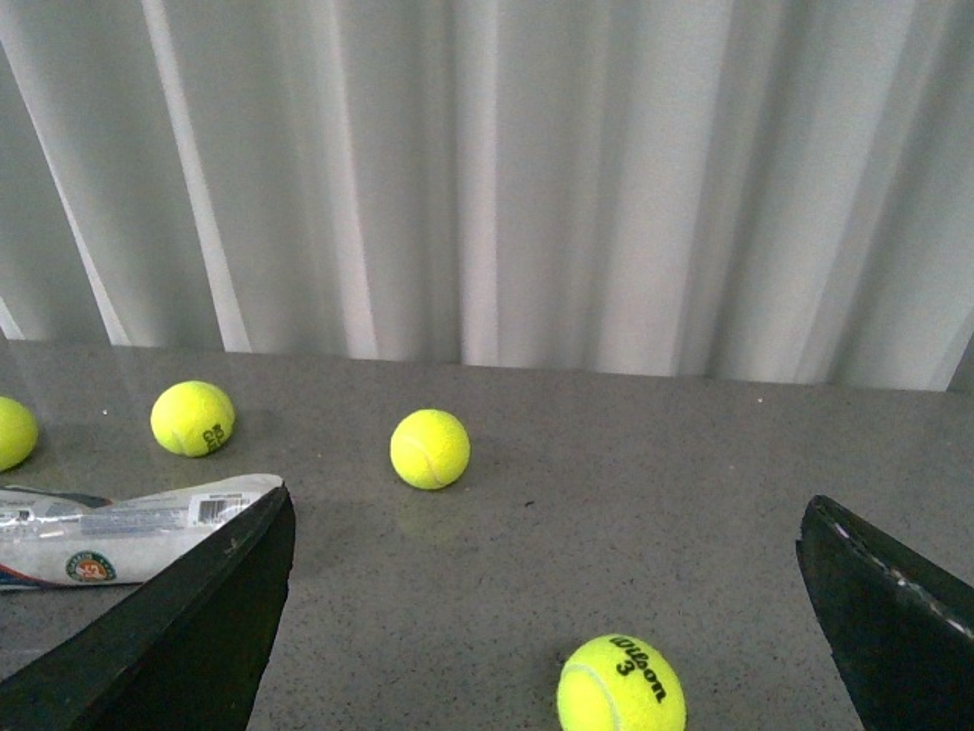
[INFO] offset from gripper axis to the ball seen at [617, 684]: 0.06 meters to the right, 0.22 meters down
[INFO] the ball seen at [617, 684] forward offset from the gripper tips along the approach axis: 0.11 meters
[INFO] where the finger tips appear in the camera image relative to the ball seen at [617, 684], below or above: above
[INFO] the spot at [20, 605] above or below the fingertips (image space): below
